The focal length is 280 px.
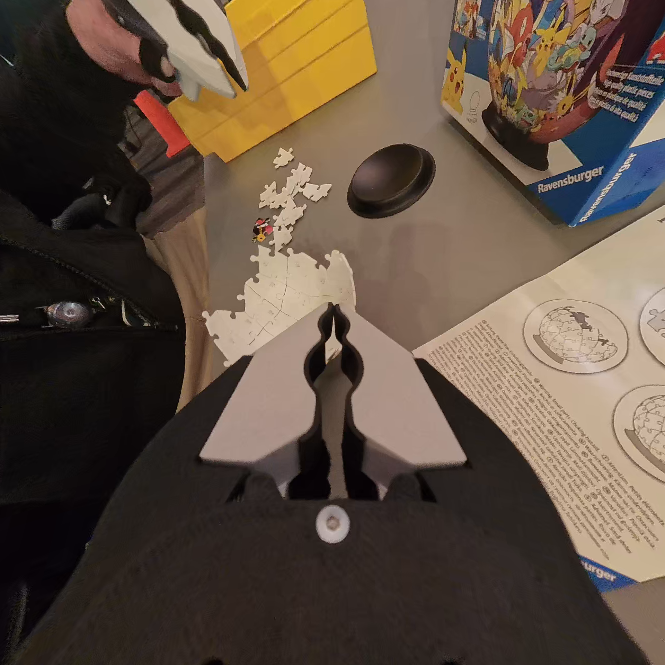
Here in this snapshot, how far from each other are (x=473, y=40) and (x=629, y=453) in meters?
0.296

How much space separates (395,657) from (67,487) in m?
0.298

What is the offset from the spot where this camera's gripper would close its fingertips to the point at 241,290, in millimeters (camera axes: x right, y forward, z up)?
(-107, 175, 35)

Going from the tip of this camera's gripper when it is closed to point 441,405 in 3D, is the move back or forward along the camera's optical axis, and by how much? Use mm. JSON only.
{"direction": "back", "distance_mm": 74}

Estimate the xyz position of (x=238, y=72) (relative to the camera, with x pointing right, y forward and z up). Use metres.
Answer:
(-0.087, 0.258, 0.240)

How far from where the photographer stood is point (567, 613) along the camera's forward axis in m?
0.040

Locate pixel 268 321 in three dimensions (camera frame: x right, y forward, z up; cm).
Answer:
(-5.3, 23.0, 0.9)

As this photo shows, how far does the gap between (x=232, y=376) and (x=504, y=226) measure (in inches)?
9.11

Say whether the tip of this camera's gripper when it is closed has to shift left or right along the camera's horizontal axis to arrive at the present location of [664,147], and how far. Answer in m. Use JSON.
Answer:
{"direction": "right", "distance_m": 0.171}

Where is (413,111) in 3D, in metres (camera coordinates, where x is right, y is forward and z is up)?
(0.090, 0.313, 0.249)

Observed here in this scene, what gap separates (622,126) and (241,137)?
0.447 metres

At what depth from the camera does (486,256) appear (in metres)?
0.215

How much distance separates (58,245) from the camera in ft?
0.845

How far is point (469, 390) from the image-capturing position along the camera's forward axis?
186mm

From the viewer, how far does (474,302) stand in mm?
206

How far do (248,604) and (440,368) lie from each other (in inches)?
7.18

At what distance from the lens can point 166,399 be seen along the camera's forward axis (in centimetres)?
31.2

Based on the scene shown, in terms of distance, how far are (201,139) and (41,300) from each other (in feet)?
1.067

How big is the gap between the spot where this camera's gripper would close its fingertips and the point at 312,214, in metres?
0.210

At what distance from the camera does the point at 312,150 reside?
369mm

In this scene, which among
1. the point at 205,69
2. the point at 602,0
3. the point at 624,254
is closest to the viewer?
the point at 602,0

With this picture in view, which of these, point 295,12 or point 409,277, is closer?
point 409,277

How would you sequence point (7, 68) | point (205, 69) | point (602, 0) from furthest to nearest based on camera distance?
point (7, 68) > point (205, 69) > point (602, 0)

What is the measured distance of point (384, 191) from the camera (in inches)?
10.63

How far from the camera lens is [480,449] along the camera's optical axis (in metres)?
0.067

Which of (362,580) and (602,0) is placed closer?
(362,580)
